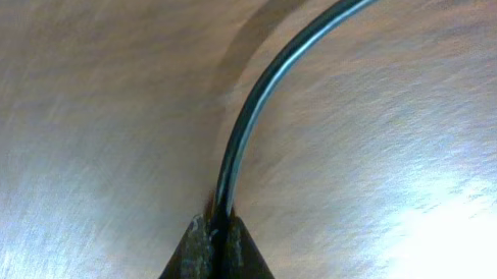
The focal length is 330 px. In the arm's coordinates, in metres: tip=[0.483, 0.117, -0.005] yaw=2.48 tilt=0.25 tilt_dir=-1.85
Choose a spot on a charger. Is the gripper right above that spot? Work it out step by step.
Charger: at (271, 66)
Spot straight below the gripper: (223, 221)
Error right in the image: about 0.013 m
Error up in the image: about 0.047 m
Image right, in the arm's axes = (cos(yaw), sin(yaw)) = (cos(2.48), sin(2.48)) = (-0.789, 0.614)
Image up, in the arm's axes = (-sin(yaw), cos(yaw)) = (-0.614, -0.789)
Move = error right * image right + error up * image up = 0.013 * (-0.789, 0.614) + 0.047 * (-0.614, -0.789) = (-0.039, -0.029) m
Goal = tip + move = (0.483, 0.117) + (-0.039, -0.029) = (0.444, 0.088) m
Distance to move = sqrt((-0.039)^2 + (-0.029)^2) = 0.049 m
Lined up (within 0.02 m)? 0.049 >= 0.02, so no
